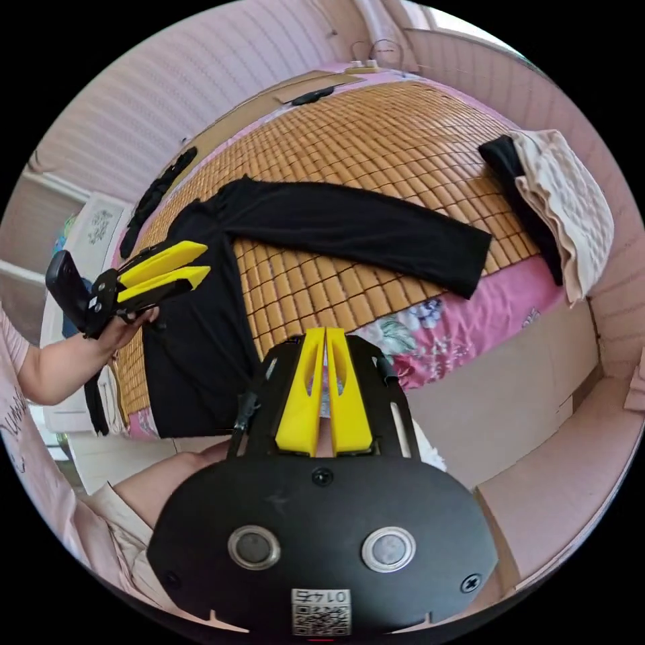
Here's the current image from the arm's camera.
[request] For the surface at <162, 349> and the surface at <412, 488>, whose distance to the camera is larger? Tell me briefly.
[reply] The surface at <162, 349> sits farther back.
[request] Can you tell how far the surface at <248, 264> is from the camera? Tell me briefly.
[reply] 25.9 centimeters from the camera.
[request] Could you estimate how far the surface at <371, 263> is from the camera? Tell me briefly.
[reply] About 20.1 centimeters from the camera.
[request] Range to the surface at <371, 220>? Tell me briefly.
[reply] I'd say 20.6 centimeters.
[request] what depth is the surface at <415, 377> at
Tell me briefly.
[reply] Maybe 19.3 centimeters.
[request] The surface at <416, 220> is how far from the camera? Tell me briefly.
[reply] I'd estimate 18.9 centimeters.
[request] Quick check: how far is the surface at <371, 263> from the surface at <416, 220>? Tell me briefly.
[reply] Approximately 8.2 centimeters.
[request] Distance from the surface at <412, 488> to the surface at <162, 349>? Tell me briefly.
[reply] roughly 43.3 centimeters
